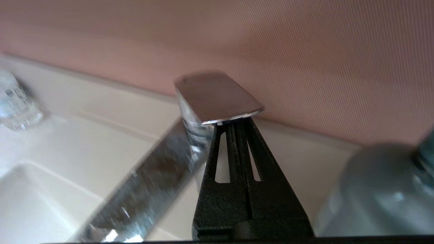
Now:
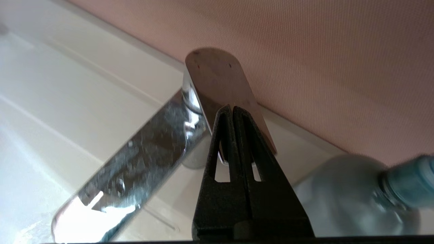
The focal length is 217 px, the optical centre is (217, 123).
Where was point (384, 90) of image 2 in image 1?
[389, 66]
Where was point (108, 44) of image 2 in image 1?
[123, 101]
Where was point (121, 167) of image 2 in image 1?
[125, 197]
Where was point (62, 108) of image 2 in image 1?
[88, 166]
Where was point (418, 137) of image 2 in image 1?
out of view
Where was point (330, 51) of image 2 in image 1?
[317, 44]
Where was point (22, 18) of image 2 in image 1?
[59, 99]
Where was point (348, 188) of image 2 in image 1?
[379, 179]
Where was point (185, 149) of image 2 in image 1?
[190, 171]
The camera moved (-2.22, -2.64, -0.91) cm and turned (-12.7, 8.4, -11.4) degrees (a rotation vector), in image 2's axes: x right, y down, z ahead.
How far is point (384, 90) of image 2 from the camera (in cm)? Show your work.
Match in image 1: (389, 66)
Lens distortion: too large to triangulate
Estimated depth ~ 16.9 cm
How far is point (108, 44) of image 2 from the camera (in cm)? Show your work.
Match in image 1: (123, 101)
Lens distortion: small
Corrected for the turn = (123, 101) rotated by (12.7, -8.4, 11.4) degrees = (88, 22)
Parallax in y = 22 - 44 = -22 px
Pixels from centre = 22 - 123 = -101 px
Depth = (focal length * move down - pixels from centre * move ahead) / parallax = (217 * (-2.64) - (-101) * (-0.91)) / (-22) = (-572.88 - 91.91) / (-22) = -664.79 / (-22) = 30.2 cm
